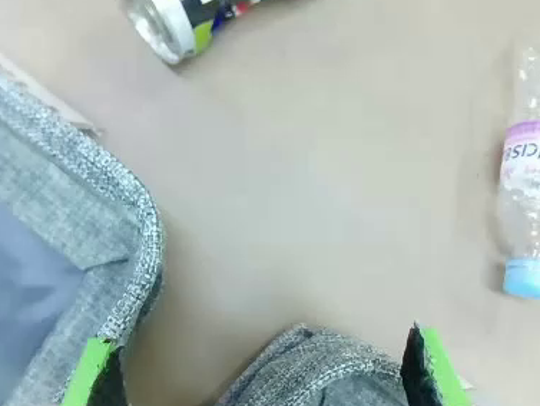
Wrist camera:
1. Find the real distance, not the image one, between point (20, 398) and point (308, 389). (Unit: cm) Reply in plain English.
The estimated distance from point (308, 389) to point (20, 398) is 14.9 cm.
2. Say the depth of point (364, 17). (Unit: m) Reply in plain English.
The camera sees point (364, 17) at a depth of 0.294 m.
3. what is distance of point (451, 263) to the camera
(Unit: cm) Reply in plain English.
Looking through the camera, point (451, 263) is about 28.2 cm away.
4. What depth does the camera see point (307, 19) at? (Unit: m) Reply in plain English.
Along the camera's viewing axis, point (307, 19) is 0.287 m out.
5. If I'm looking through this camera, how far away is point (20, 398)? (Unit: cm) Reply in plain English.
Point (20, 398) has a depth from the camera of 22.4 cm.
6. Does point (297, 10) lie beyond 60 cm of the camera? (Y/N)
N
